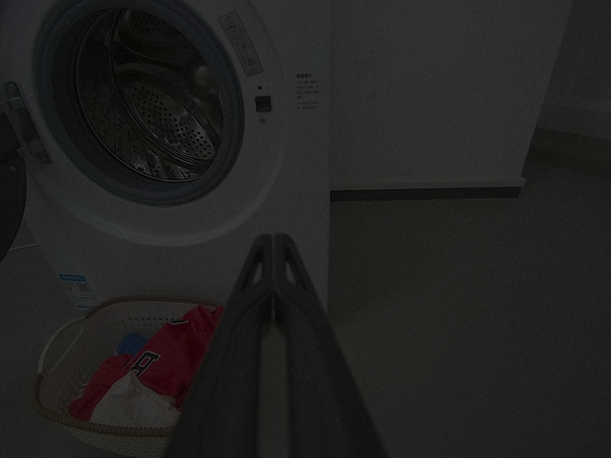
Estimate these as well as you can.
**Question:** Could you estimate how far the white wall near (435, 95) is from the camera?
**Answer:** 993 mm

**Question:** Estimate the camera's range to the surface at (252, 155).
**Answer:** 499 mm

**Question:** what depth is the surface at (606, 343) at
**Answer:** 674 mm

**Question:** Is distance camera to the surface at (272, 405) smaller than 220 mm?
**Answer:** no

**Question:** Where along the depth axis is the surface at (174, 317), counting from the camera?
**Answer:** 601 mm

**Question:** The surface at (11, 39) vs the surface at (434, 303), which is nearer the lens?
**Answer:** the surface at (11, 39)

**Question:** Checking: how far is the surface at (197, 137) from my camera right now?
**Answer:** 851 mm

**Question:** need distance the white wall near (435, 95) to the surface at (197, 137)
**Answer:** 724 mm

